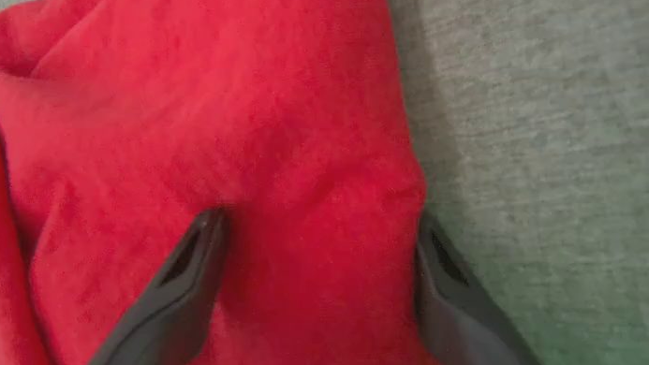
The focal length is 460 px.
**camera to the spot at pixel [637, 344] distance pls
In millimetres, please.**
82 mm

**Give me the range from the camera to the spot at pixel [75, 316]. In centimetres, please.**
12.7 cm

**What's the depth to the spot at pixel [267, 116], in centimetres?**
9.6 cm

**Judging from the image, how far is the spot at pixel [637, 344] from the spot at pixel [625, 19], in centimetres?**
5.8 cm

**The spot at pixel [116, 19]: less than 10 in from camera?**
Yep

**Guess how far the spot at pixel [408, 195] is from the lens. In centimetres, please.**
9.5 cm

